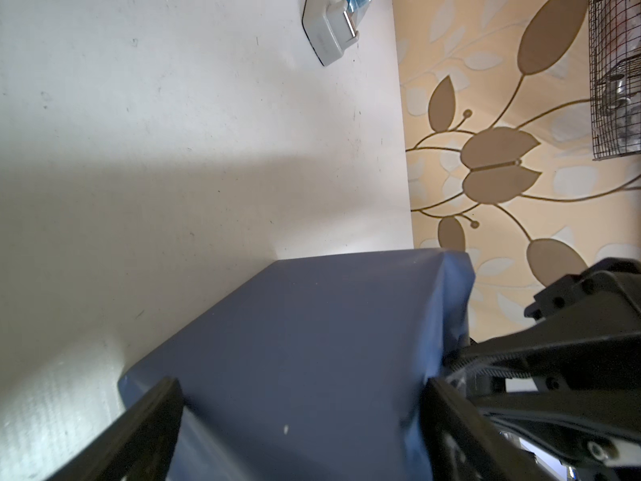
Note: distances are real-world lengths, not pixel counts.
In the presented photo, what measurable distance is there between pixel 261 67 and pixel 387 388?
0.754 feet

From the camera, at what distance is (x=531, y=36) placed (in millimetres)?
553

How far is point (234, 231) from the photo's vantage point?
185mm

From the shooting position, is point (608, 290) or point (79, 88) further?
point (608, 290)

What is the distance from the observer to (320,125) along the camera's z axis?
0.973 ft

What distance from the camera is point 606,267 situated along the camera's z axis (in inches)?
6.94

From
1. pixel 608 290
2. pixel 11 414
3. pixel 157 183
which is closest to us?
pixel 11 414

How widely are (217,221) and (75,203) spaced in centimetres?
7.4

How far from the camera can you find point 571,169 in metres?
0.56

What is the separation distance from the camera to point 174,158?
148mm

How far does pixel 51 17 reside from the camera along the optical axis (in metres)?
0.10

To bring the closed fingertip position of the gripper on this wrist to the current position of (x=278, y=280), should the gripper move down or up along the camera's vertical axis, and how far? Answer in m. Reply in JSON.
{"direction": "up", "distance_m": 0.025}

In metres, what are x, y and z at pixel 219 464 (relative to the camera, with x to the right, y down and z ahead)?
(-0.033, 0.067, 0.083)

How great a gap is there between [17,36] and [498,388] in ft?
0.89

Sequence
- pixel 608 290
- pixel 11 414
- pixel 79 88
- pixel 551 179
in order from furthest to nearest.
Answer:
pixel 551 179, pixel 608 290, pixel 79 88, pixel 11 414

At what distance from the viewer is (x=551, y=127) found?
0.56 metres

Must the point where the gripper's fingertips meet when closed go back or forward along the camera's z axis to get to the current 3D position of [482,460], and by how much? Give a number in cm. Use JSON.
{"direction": "back", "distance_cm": 2.8}

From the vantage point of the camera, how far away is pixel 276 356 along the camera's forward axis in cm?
10.8

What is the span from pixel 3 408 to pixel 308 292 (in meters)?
0.13

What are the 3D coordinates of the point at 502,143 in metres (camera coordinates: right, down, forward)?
(0.388, -0.196, 0.604)

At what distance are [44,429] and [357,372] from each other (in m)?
0.12

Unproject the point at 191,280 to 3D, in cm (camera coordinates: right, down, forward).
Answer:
(-7.8, 2.2, 15.5)

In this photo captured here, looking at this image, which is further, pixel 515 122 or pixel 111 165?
pixel 515 122

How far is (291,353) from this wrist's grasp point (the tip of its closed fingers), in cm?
1.7

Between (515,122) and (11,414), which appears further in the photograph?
(515,122)

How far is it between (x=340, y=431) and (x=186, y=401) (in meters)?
0.06

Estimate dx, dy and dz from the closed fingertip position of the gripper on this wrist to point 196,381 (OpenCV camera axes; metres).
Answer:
(-0.042, 0.001, 0.008)
